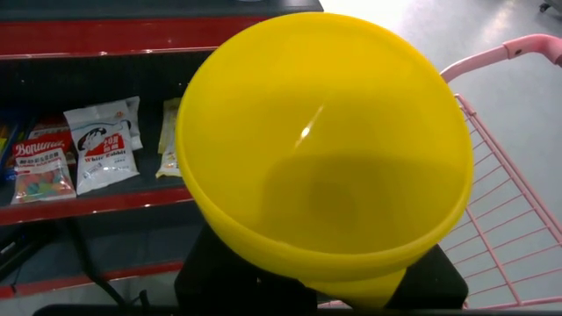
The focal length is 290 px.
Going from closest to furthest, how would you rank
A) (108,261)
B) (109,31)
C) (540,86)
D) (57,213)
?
(109,31)
(57,213)
(108,261)
(540,86)

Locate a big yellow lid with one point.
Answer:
[325,149]

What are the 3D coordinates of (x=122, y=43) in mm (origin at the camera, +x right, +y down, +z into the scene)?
(-184, -136, 341)

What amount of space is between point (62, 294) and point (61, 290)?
0.048 ft

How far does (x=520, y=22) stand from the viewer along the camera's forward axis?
7.081ft

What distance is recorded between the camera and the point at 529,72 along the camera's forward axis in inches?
72.44

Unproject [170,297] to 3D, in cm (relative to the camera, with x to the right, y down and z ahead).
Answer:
(-36.4, 47.1, 97.8)

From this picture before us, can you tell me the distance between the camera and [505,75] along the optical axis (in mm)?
1804

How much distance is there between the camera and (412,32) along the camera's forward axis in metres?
2.08

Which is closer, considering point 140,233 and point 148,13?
point 148,13

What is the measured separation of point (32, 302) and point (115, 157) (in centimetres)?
70.6

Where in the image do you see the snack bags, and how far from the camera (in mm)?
(101,141), 663 mm

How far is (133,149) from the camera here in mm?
691

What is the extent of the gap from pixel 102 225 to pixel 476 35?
2.59 metres

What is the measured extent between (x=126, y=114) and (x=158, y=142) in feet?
0.34

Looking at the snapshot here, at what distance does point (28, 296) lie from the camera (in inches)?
37.38

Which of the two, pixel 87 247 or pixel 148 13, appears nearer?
pixel 148 13

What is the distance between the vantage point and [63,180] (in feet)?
2.07

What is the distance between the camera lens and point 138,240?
0.95 m
